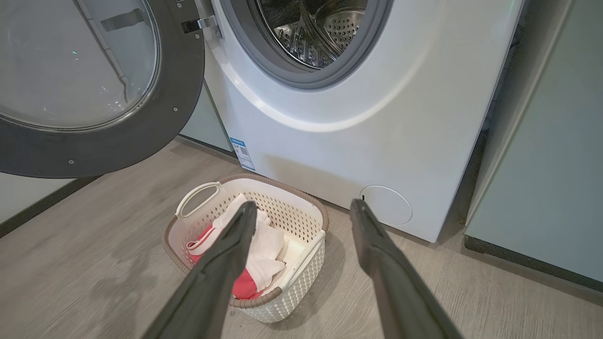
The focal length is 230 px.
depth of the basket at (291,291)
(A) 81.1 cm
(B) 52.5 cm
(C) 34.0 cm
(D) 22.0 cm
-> C
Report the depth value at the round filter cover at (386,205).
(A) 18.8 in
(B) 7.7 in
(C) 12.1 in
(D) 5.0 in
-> A
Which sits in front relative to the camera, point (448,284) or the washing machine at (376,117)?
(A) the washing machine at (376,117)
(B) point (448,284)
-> A
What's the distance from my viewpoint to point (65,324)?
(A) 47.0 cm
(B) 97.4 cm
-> A
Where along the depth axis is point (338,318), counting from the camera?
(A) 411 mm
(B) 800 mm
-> A
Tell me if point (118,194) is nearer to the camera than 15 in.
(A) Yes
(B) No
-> B
